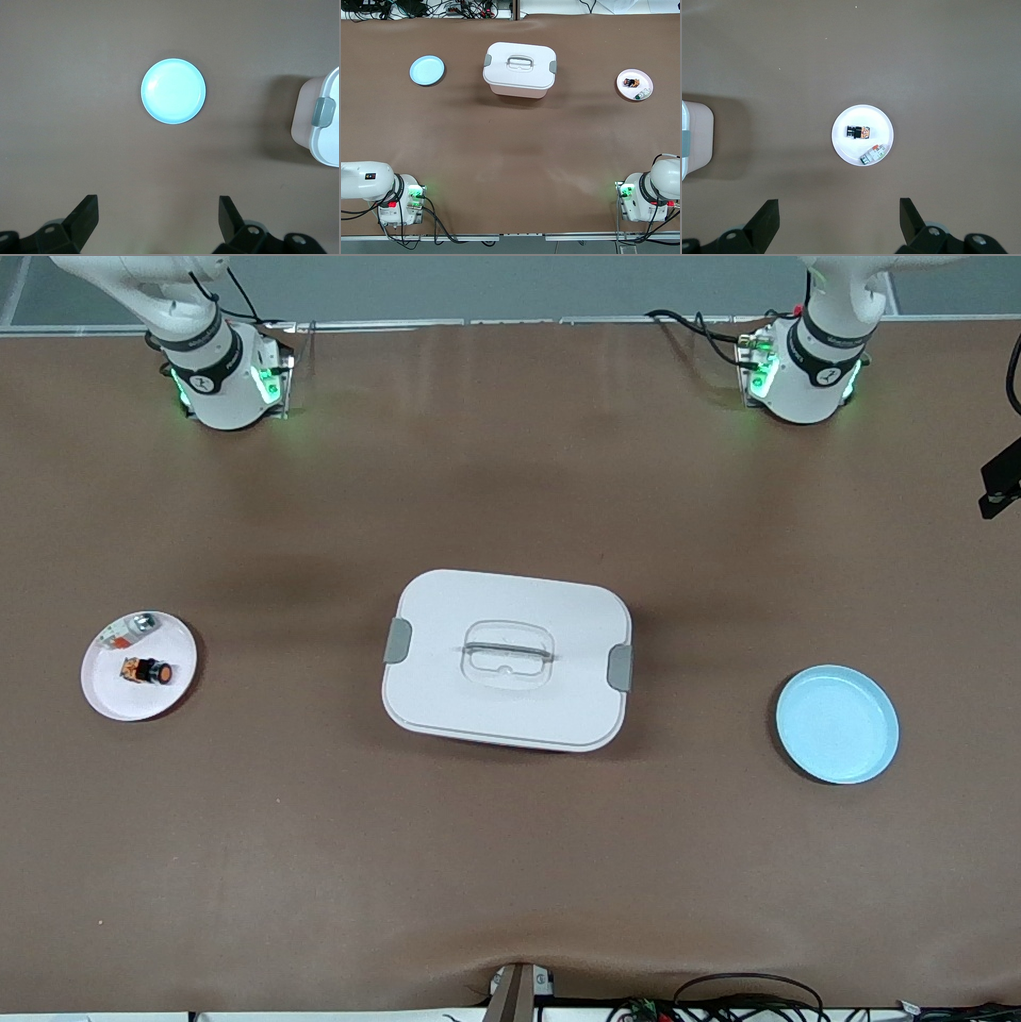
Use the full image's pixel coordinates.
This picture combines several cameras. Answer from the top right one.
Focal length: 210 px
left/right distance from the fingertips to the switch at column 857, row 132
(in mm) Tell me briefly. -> It's 31 mm right.
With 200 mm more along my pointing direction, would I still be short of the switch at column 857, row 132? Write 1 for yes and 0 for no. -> 1
